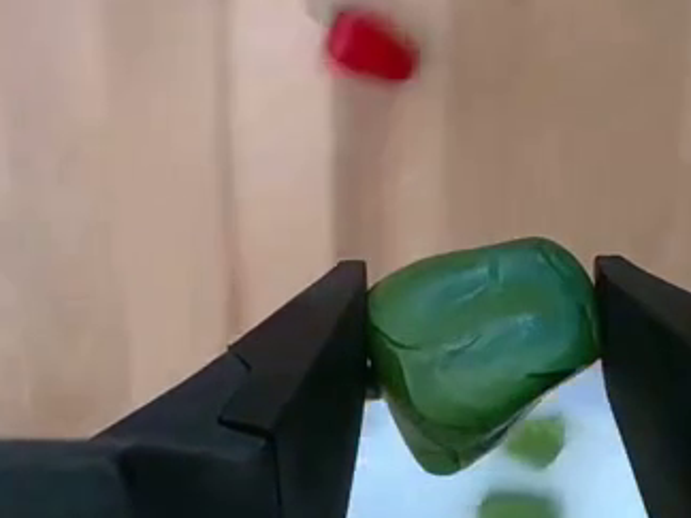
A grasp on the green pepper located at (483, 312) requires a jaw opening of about 0.033 metres.
